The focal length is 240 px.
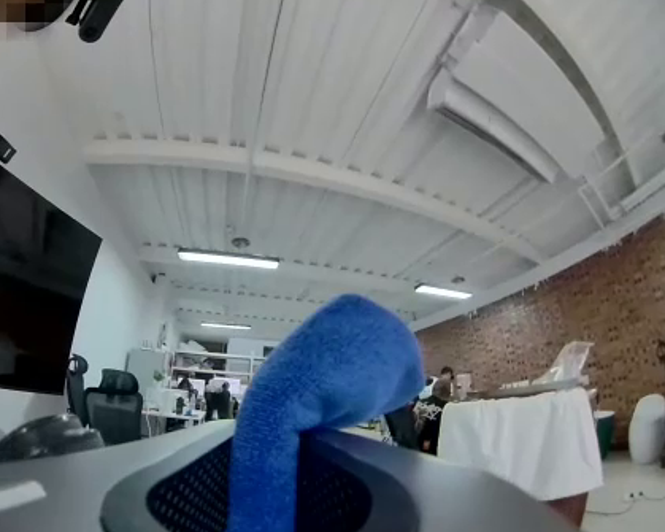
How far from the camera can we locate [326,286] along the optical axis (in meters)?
4.138

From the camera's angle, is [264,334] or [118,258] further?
[264,334]

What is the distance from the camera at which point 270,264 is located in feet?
8.437

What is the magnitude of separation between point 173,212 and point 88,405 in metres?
2.094

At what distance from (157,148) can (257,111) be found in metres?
0.834

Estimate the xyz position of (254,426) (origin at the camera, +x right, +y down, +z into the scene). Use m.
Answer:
(-0.023, 0.052, 0.064)

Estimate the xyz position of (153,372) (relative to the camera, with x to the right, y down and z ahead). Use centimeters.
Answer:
(-214.8, 127.1, 218.7)

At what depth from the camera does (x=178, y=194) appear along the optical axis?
2069 mm

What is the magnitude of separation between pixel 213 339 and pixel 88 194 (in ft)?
10.831

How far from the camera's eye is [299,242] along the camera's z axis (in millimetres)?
3024

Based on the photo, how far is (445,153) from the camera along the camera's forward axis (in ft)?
6.608

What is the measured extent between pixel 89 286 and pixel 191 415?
168.2 centimetres

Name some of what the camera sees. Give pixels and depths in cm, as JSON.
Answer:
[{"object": "cloth", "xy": [269, 454], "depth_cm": 6.4}]

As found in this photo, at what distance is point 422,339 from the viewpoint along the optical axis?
16.558 ft

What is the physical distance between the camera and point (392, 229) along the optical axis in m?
2.897

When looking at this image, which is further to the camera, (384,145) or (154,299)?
(154,299)

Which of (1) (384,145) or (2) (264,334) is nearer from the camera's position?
(1) (384,145)

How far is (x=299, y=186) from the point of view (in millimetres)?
2244
